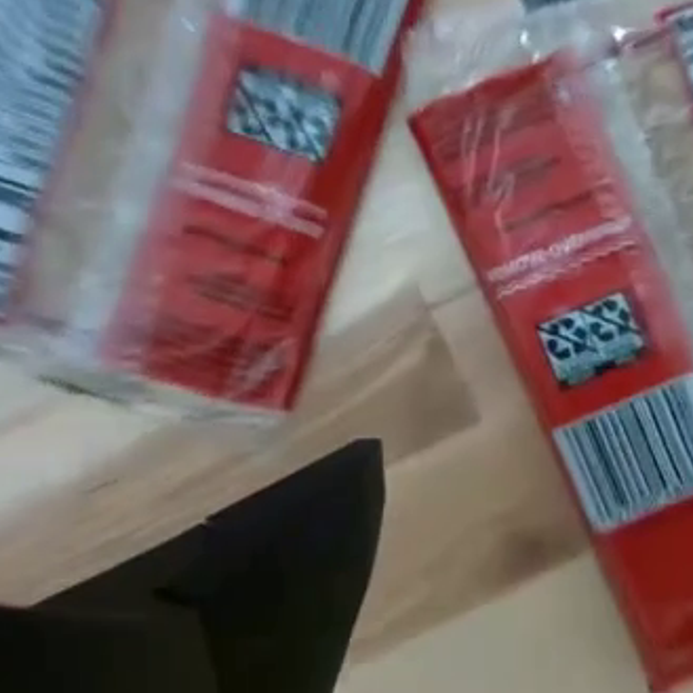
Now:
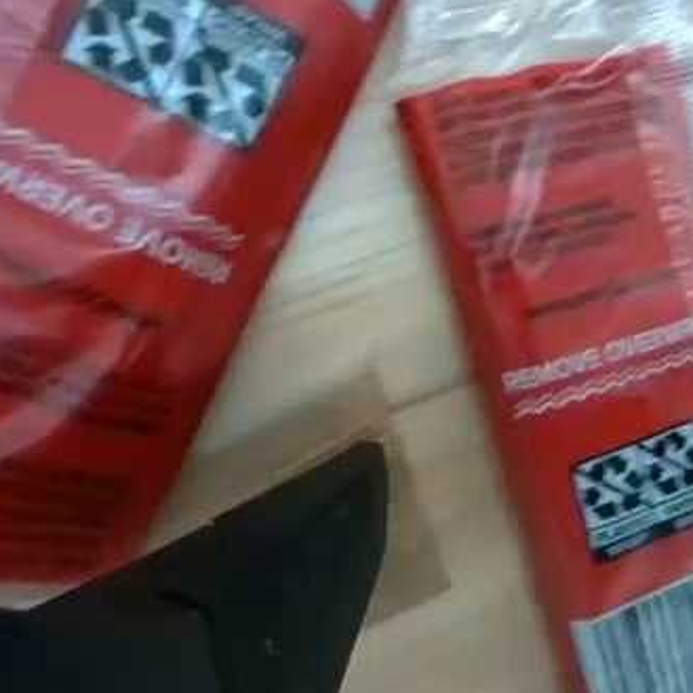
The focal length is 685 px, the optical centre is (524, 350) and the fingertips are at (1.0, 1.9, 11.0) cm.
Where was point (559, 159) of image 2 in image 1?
[504, 133]
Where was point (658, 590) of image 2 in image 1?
[608, 407]
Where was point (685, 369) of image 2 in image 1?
[610, 257]
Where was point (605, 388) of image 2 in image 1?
[552, 274]
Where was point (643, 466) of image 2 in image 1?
[586, 323]
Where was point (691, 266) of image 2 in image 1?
[605, 187]
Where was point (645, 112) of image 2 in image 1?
[559, 93]
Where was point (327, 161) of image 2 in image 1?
[375, 160]
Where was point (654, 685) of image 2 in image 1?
[614, 470]
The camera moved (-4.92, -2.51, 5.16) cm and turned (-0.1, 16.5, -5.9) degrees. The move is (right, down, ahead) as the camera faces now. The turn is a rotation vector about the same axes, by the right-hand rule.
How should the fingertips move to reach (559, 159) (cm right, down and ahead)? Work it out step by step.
Same point in image 1: (504, 133)
Lens distortion: small
With the camera's turn undone = (504, 133) rotated by (0.1, -16.5, 5.9) degrees = (324, 110)
Disparity in x = 324 - 559 = -235 px
Pixels from centre = 324 - 524 = -200 px
Depth = (focal length * move right - pixels from centre * move ahead) / disparity = (685 * (-4.92) - (-200) * 5.16) / (-235) = (-3370.2 - (-1032)) / (-235) = -2338.2 / (-235) = 9.9 cm
Right of the camera = (x - centre x) * depth / focal length = (559 - 524) * 9.9 / 685 = 0.5 cm
Down from the camera = (y - centre y) * depth / focal length = (159 - 350) * 9.9 / 685 = -2.8 cm
Offset = (right, down, depth) - fingertips = (0.5, -2.8, 9.9) - (1.0, 1.9, 11.0) = (-0.5, -4.7, -1.1) cm
Would closing now pinch that exact spot? no
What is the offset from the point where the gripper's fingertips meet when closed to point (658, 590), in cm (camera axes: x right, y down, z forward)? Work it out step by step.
Same point in image 1: (608, 407)
Lens distortion: small
With the camera's turn undone = (608, 407) rotated by (0.1, -16.5, 5.9) degrees = (403, 404)
Disparity in x = 403 - 658 = -255 px
Pixels from centre = 403 - 524 = -121 px
Depth = (focal length * move right - pixels from centre * move ahead) / disparity = (685 * (-4.92) - (-121) * 5.16) / (-255) = (-3370.2 - (-624.36)) / (-255) = -2745.84 / (-255) = 10.8 cm
Right of the camera = (x - centre x) * depth / focal length = (658 - 524) * 10.8 / 685 = 2.1 cm
Down from the camera = (y - centre y) * depth / focal length = (590 - 350) * 10.8 / 685 = 3.8 cm
Offset = (right, down, depth) - fingertips = (2.1, 3.8, 10.8) - (1.0, 1.9, 11.0) = (1.1, 1.9, -0.2) cm
Would closing now pinch that exact spot? maybe
